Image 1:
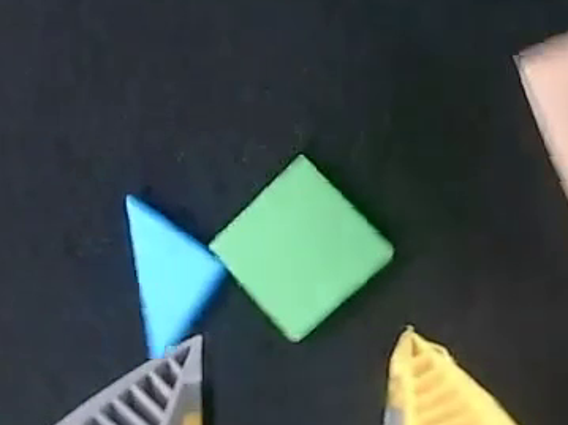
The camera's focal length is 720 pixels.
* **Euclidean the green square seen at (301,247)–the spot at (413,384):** 0.08 meters
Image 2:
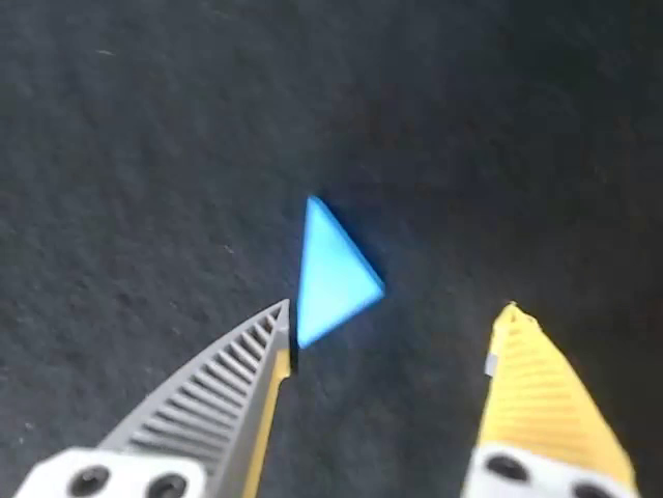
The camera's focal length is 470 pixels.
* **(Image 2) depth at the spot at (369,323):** 0.16 meters
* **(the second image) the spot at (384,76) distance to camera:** 0.14 meters
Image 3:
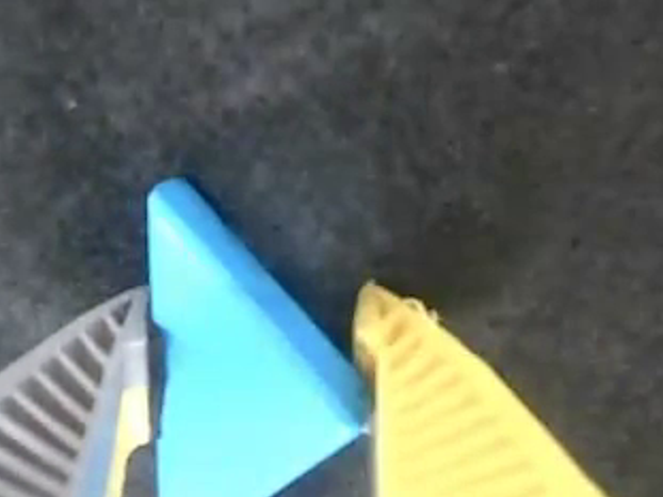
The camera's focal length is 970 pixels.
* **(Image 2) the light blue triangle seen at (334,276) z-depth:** 0.14 meters
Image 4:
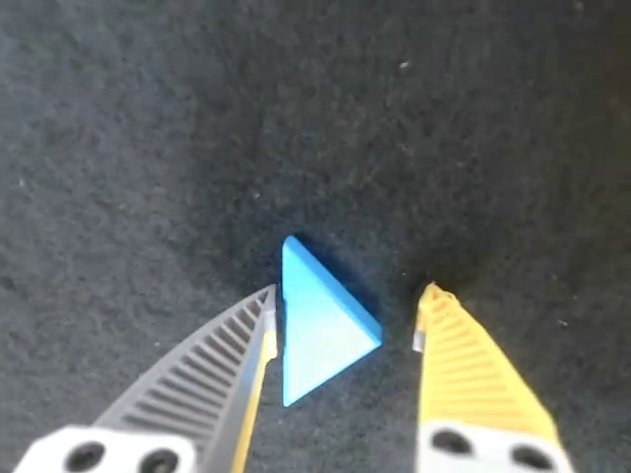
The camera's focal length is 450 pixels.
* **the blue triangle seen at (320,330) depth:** 0.11 meters
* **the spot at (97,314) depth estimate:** 0.12 meters
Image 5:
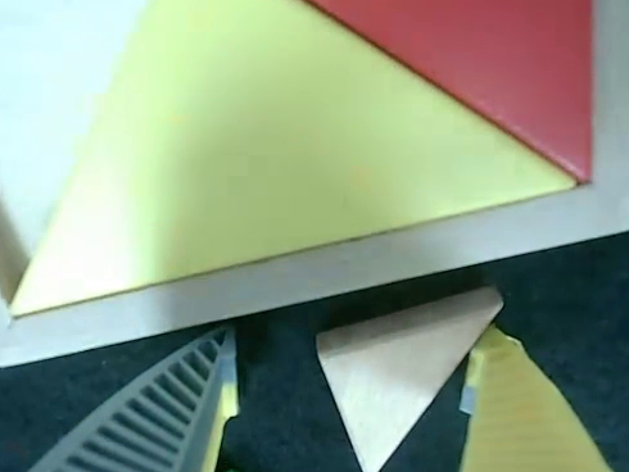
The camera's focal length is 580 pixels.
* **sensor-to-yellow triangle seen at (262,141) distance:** 0.10 meters
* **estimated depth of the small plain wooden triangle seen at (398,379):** 0.12 meters
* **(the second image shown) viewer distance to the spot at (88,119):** 0.15 meters
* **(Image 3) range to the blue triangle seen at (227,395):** 0.11 meters
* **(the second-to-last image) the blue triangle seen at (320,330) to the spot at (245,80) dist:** 0.06 meters
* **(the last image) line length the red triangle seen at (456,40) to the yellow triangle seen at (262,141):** 0.03 meters
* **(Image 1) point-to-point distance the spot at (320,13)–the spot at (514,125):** 0.06 meters
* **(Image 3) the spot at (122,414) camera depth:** 0.10 meters
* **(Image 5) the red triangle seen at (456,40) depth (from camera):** 0.09 meters
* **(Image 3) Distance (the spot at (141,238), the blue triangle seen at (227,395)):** 0.02 meters
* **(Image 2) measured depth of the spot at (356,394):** 0.16 meters
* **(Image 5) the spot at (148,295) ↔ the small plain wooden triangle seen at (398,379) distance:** 0.05 meters
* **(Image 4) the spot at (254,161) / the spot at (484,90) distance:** 0.05 meters
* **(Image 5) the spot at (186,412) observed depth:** 0.10 meters
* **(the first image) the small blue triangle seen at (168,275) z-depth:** 0.19 meters
